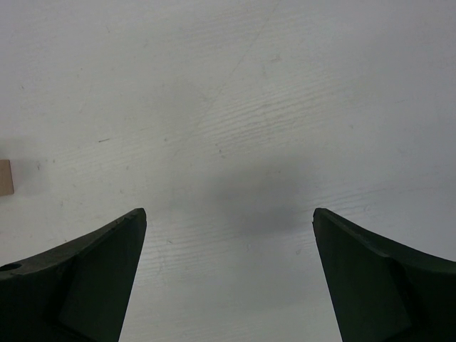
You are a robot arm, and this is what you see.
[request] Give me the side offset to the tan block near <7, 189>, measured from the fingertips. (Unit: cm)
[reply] left: 18.6 cm
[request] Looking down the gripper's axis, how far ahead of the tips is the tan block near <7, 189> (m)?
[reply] 0.056 m
